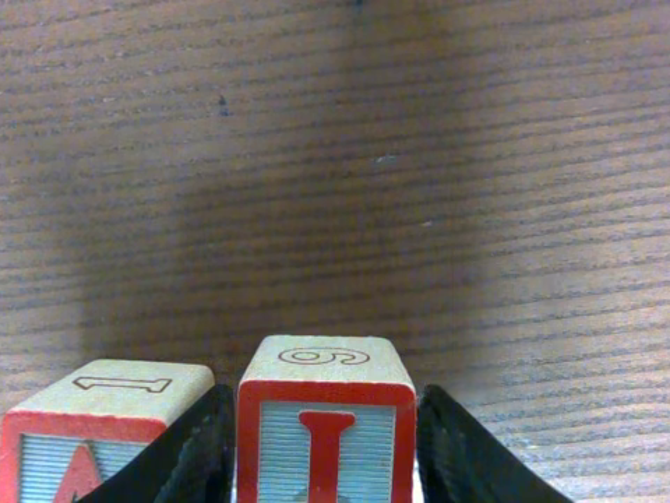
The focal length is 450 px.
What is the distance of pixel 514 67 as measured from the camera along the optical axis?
103 mm

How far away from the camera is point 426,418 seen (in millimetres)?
80

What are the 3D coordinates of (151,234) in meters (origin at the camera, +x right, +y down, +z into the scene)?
(-0.042, -0.004, 0.103)

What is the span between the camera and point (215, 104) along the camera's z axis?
0.101 metres

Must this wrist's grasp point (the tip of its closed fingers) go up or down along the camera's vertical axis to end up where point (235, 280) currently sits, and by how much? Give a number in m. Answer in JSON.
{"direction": "up", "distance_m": 0.027}

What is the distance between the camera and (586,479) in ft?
0.357

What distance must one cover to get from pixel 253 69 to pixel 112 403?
0.074 m

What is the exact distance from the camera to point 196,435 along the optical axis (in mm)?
73

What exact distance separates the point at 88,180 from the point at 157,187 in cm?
1.6

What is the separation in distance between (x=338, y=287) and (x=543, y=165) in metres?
0.054

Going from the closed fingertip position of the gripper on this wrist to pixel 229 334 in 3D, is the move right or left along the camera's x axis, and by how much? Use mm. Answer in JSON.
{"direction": "left", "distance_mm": 21}

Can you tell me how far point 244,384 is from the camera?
7.5 centimetres

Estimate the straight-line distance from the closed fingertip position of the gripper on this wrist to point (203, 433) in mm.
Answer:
28

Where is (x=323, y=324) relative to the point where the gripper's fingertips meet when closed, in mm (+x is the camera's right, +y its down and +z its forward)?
(1, -17, 10)

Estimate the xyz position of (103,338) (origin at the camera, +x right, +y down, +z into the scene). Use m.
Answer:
(-0.054, 0.020, 0.104)

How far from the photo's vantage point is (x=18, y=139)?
0.101 m

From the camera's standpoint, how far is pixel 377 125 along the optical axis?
10.3 cm

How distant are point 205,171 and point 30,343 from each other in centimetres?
5.8

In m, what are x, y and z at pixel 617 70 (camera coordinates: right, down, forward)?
(0.064, -0.041, 0.103)

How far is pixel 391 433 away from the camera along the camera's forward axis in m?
0.074

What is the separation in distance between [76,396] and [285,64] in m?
0.080

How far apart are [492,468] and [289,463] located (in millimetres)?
32
